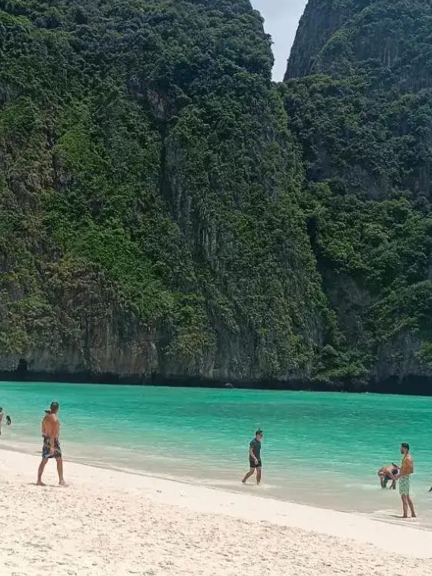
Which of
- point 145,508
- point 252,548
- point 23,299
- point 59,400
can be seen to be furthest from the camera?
point 23,299

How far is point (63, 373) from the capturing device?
76.3 m

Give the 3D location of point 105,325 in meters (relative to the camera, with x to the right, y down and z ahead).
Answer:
(-12.02, 4.07, 77.00)

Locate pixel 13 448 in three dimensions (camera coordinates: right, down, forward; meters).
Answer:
(-6.19, 4.91, 21.67)

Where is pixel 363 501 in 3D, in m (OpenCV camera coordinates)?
(3.29, 4.76, 15.62)

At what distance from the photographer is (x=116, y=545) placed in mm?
8583

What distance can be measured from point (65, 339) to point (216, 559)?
2697 inches

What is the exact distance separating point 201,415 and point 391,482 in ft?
76.2

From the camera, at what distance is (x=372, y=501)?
15738 millimetres

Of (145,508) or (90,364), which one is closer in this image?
(145,508)

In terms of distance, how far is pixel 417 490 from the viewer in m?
17.6

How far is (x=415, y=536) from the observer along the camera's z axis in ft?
39.0

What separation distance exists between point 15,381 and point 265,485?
61.2m

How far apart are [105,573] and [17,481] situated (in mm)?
7901

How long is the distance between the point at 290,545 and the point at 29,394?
45964 mm

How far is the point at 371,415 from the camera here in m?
46.4

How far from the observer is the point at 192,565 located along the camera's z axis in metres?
7.96

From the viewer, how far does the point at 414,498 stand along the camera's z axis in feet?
53.6

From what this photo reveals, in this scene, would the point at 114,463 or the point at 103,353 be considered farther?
the point at 103,353

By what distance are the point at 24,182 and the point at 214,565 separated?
76607 mm

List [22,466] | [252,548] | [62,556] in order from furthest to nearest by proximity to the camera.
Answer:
[22,466] → [252,548] → [62,556]

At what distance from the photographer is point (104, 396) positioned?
55.4 meters

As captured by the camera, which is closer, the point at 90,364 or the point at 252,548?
the point at 252,548
